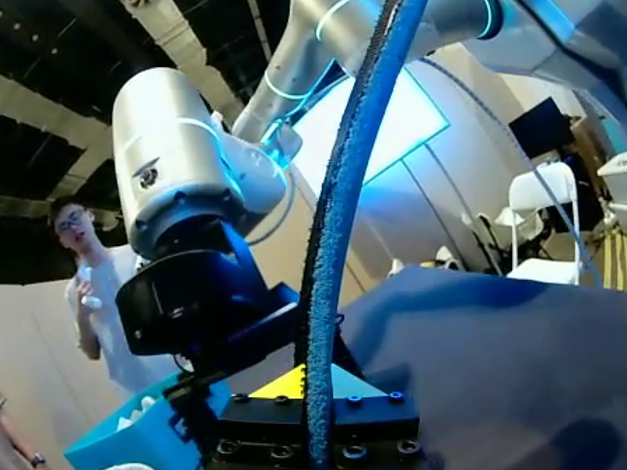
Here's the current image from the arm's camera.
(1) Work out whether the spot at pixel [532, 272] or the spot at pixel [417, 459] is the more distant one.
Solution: the spot at pixel [532, 272]
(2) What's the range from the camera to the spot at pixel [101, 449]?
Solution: approximately 31.6 centimeters
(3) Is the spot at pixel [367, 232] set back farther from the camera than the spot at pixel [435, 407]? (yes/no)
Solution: yes
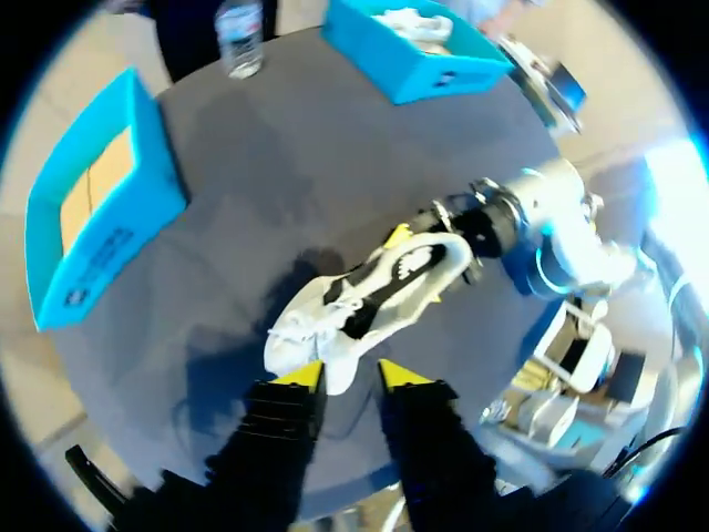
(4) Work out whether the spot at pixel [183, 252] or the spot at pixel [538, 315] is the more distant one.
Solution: the spot at pixel [538, 315]
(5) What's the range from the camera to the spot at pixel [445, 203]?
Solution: approximately 37.9 centimeters
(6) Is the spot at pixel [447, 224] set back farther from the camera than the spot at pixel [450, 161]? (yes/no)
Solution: no
